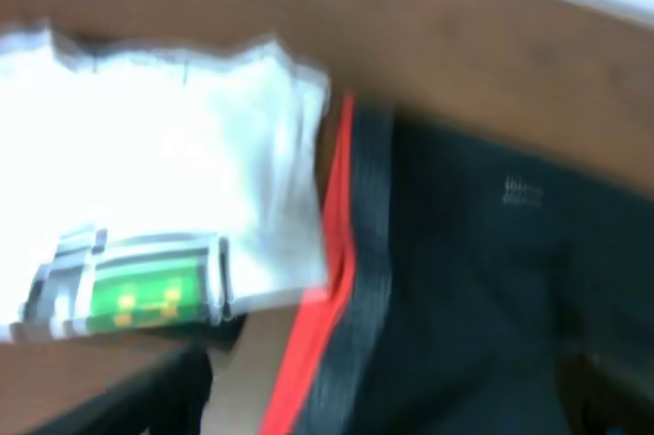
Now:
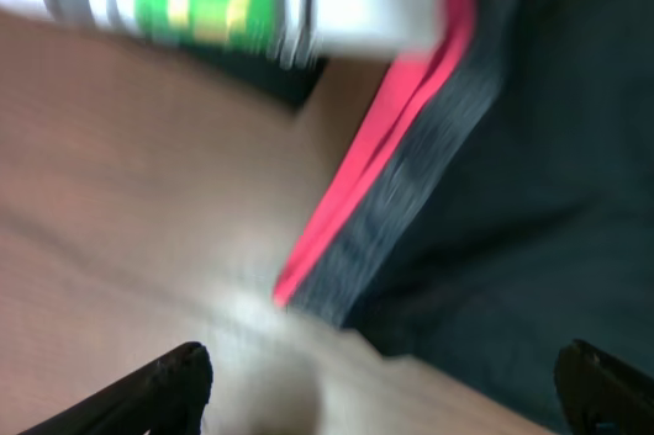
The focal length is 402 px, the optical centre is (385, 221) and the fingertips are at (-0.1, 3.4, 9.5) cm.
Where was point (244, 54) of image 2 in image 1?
[180, 323]
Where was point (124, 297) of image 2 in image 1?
out of view
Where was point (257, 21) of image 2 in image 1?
[186, 306]
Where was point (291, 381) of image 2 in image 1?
out of view
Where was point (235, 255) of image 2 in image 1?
out of view
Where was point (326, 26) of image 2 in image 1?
[241, 294]
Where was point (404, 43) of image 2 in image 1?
[305, 287]
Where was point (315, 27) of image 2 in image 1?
[232, 297]
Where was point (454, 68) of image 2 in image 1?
[350, 289]
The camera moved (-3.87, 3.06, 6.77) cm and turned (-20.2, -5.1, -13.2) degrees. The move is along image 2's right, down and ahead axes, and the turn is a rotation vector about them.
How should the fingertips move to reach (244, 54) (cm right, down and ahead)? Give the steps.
Same point in image 1: (180, 323)
Lens distortion: small
Without the rotation = (180, 323) rotated by (20.2, 5.1, 13.2) degrees = (223, 136)
Shift in y = 136 - 54 = 82 px
Pixels from centre = 136 - 221 = -85 px
Depth = (focal length · move down - pixels from centre · move ahead) / shift = (402 · 3.06 - (-85) · 6.77) / 82 = (1230.12 - (-575.45)) / 82 = 1805.57 / 82 = 22.0 cm
Right of the camera = (x - centre x) · depth / focal length = (244 - 385) · 22.0 / 402 = -7.7 cm
Down from the camera = (y - centre y) · depth / focal length = (54 - 221) · 22.0 / 402 = -9.1 cm
Offset = (right, down, depth) - fingertips = (-7.7, -9.1, 22.0) - (-0.1, 3.4, 9.5) = (-7.6, -12.5, 12.5) cm
Would the fingertips close on that exact spot? no
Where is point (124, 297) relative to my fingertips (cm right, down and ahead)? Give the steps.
Same point in image 1: out of view, so can't triangulate
Estimated depth ≈ 25.4 cm
Right of the camera ≈ -16.7 cm
Down from the camera ≈ 4.9 cm
Offset = (right, down, depth) - fingertips = (-16.7, 4.9, 25.4) - (-0.1, 3.4, 9.5) = (-16.6, 1.5, 15.9) cm
Would the fingertips close on that exact spot? no
